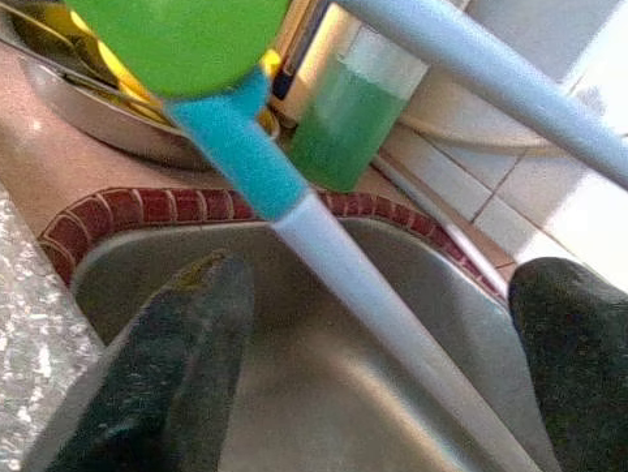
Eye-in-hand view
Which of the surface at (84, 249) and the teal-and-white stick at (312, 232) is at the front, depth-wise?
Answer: teal-and-white stick at (312, 232)
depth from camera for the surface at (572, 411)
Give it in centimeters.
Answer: 7.4
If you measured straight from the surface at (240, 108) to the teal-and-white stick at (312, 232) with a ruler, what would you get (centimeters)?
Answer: 1.8
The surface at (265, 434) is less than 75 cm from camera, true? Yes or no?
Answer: yes
